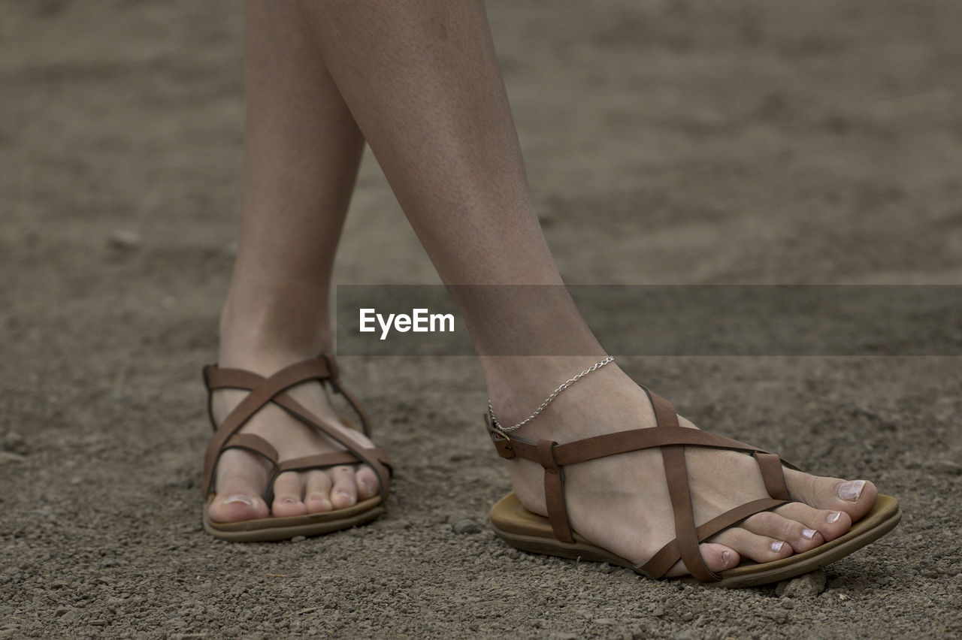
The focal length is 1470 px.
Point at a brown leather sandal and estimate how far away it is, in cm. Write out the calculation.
Pixel: (681, 505)
Opposite edges: (505, 496), (889, 530)
Apparent size = sqrt((889 - 505)^2 + (530 - 496)^2) = 386 px
True size: about 20.8 cm
Distance = focal length * true size / apparent size = 1470 * 20.8 / 386 = 79.2 cm
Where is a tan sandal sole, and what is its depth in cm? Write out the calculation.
Pixel: (742, 575)
Opposite edges: (497, 532), (897, 523)
Apparent size = sqrt((897 - 497)^2 + (532 - 523)^2) = 400 px
True size: about 20.9 cm
Distance = focal length * true size / apparent size = 1470 * 20.9 / 400 = 76.8 cm
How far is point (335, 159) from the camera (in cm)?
93.7
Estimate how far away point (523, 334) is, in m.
0.807
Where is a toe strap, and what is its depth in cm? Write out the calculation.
Pixel: (701, 536)
Opposite edges: (648, 575), (788, 499)
Apparent size = sqrt((788 - 648)^2 + (575 - 499)^2) = 159 px
True size: about 8.5 cm
Distance = focal length * true size / apparent size = 1470 * 8.5 / 159 = 78.6 cm
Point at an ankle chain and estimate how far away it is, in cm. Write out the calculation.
Pixel: (546, 399)
Opposite edges: (494, 427), (614, 357)
Apparent size = sqrt((614 - 494)^2 + (427 - 357)^2) = 139 px
True size: about 8.0 cm
Distance = focal length * true size / apparent size = 1470 * 8.0 / 139 = 84.6 cm
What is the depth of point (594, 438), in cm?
80.3
